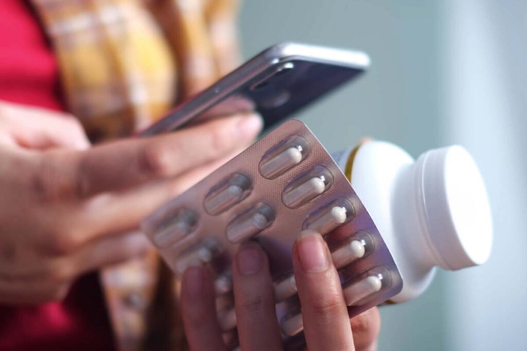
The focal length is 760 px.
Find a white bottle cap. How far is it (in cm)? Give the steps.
Pixel: (454, 207)
Edge pixels: (441, 149), (467, 266)
Span in the image = √((467 - 441)² + (266 - 149)²) = 120 px
Actual span ≈ 4.6 cm
Depth = focal length · actual span / span in the image = 760 · 4.6 / 120 = 29.1 cm
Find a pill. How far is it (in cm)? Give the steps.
Pixel: (249, 224)
Edge pixels: (227, 238), (271, 210)
Span in the image = √((271 - 227)² + (238 - 210)²) = 52 px
Actual span ≈ 2.0 cm
Depth = focal length · actual span / span in the image = 760 · 2.0 / 52 = 29.2 cm
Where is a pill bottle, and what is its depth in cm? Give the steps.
Pixel: (422, 208)
Edge pixels: (364, 142), (474, 265)
Span in the image = √((474 - 364)² + (265 - 142)²) = 165 px
Actual span ≈ 6.3 cm
Depth = focal length · actual span / span in the image = 760 · 6.3 / 165 = 29.0 cm
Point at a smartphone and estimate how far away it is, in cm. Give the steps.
Pixel: (269, 85)
Edge pixels: (138, 134), (366, 55)
Span in the image = √((366 - 138)² + (134 - 55)²) = 241 px
Actual span ≈ 10.5 cm
Depth = focal length · actual span / span in the image = 760 · 10.5 / 241 = 33.1 cm
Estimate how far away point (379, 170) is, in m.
0.292
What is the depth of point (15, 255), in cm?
36.8
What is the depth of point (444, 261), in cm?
29.1
